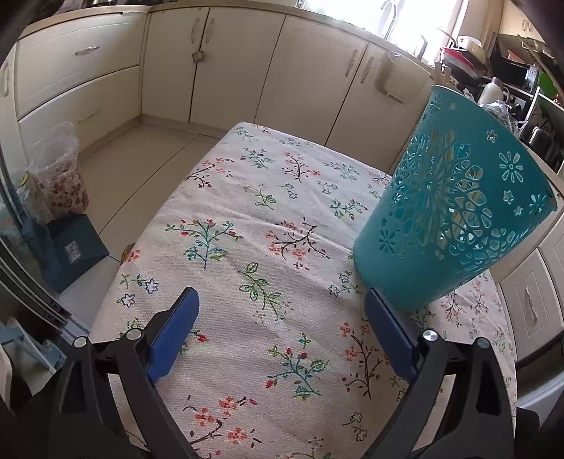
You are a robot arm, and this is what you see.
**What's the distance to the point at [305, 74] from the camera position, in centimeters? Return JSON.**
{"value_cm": 77.4}

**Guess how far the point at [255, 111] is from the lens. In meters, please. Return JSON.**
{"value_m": 0.940}

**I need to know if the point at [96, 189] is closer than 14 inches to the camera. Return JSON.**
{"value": false}

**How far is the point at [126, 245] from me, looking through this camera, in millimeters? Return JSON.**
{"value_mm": 559}

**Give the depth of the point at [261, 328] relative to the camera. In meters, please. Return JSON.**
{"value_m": 0.123}

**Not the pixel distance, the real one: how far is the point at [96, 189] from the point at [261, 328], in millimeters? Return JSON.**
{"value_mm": 946}

